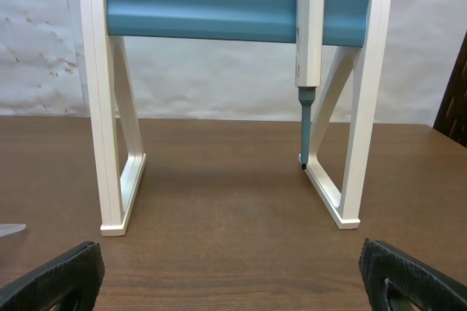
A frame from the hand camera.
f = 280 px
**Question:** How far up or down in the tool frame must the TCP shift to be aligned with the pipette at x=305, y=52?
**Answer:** 3.4 centimetres up

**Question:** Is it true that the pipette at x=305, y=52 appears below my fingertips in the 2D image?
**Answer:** no

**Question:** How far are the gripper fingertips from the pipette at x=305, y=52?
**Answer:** 22.9 centimetres

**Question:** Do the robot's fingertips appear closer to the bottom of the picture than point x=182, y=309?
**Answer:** no

